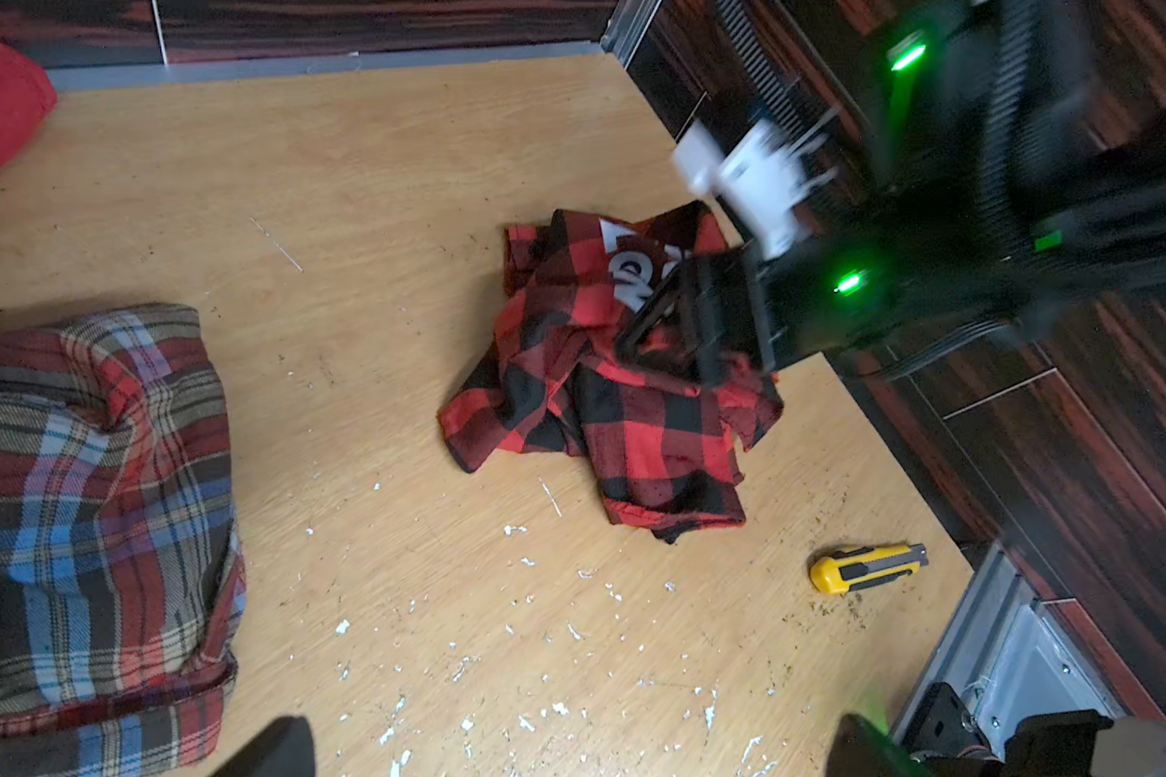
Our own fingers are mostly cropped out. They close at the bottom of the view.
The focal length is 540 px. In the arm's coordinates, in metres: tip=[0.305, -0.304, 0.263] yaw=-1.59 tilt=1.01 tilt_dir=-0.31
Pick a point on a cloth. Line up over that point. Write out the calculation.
Cloth: at (10, 555)
Where the gripper would land: (364, 744)
Gap right in the picture ≈ -0.150 m
Gap up in the picture ≈ 0.062 m
Picture right, in the arm's axes = (cos(yaw), sin(yaw)) = (cos(-1.59), sin(-1.59)) = (-0.019, -1.000)
Picture up, in the arm's axes = (-sin(yaw), cos(yaw)) = (1.000, -0.019)
Move = gap right × picture right + gap up × picture up = -0.150 × (-0.019, -1.000) + 0.062 × (1.000, -0.019) = (0.065, 0.149) m
New position = tip + move = (0.305, -0.304) + (0.065, 0.149) = (0.370, -0.155) m
Distance to move = √(0.065² + 0.149²) = 0.163 m
Already lined up (within 0.02 m)? 0.163 ≥ 0.02, so no
